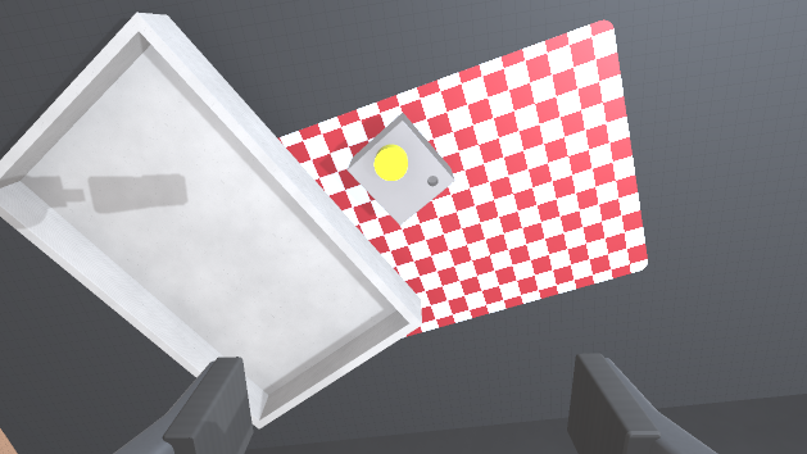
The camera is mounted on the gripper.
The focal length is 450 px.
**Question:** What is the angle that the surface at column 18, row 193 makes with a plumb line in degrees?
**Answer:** Roughly 0 degrees.

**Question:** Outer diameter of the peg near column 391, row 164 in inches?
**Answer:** Roughly 1 inch.

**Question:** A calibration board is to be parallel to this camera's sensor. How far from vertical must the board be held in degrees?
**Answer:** Roughly 67 degrees.

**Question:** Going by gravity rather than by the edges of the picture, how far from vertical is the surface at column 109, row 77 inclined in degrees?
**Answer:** Roughly 1 degree.

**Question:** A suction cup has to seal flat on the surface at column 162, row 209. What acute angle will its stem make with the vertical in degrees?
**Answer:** Roughly 0 degrees.

